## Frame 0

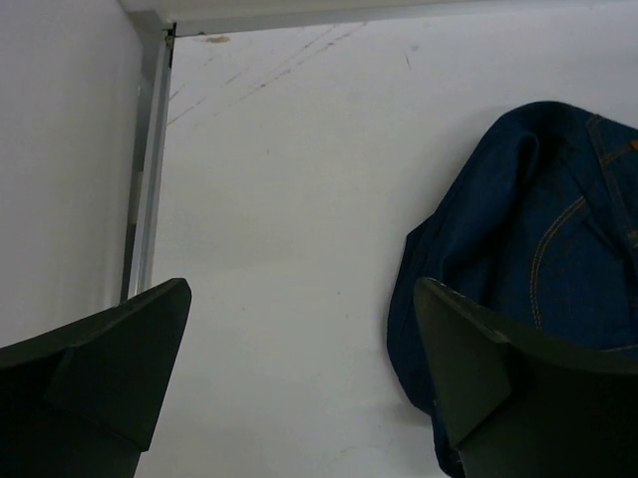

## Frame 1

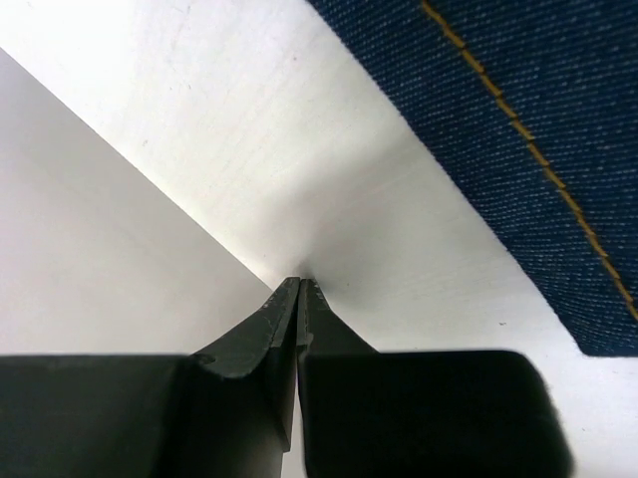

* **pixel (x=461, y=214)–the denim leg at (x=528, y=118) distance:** 1.2in
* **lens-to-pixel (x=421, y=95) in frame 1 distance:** 3.0in
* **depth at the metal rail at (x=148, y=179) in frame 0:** 17.9in
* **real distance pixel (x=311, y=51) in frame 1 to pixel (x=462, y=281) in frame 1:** 3.1in
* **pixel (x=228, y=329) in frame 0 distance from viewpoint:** 15.5in
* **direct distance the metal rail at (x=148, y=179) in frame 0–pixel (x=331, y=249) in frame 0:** 9.1in
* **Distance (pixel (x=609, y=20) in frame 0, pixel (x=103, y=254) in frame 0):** 25.6in
